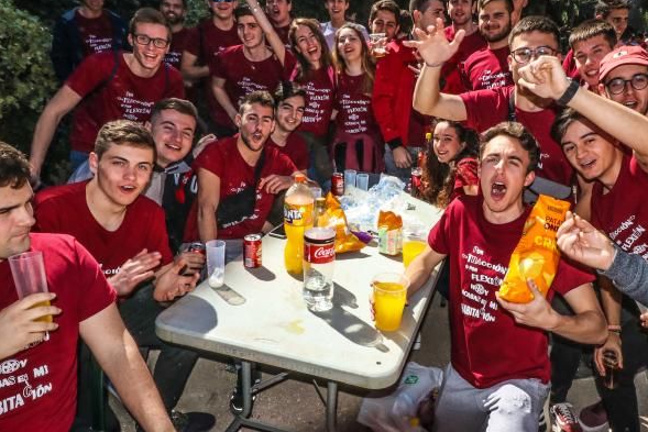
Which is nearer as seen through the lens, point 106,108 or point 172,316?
point 172,316

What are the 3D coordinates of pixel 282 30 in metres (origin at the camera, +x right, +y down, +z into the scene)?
(-0.47, -2.26, 6.60)

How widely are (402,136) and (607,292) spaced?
2831mm

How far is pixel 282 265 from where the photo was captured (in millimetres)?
3150

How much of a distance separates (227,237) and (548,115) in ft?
8.43

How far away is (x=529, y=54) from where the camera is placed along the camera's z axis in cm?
350

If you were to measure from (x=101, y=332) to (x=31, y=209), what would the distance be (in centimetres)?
56

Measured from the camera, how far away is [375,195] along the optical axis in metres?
4.27

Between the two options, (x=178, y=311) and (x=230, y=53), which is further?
(x=230, y=53)

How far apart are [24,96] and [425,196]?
14.9 feet

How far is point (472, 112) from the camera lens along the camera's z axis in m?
3.96

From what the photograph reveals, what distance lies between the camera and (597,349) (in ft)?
8.91

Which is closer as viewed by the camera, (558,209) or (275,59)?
(558,209)

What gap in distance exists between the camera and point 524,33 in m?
3.59

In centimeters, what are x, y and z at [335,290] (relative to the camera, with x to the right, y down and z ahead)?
(7, 40, 284)

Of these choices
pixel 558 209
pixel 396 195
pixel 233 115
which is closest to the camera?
pixel 558 209

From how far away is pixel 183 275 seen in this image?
3034mm

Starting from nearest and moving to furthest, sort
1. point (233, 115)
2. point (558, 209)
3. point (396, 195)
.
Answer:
point (558, 209)
point (396, 195)
point (233, 115)

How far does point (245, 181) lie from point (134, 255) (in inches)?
49.0

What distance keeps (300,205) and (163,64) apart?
2.45 m

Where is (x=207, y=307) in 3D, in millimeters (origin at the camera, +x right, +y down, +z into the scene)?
(-534, 434, 2626)

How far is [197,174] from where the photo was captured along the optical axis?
4.17 m

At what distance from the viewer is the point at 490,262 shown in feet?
8.73
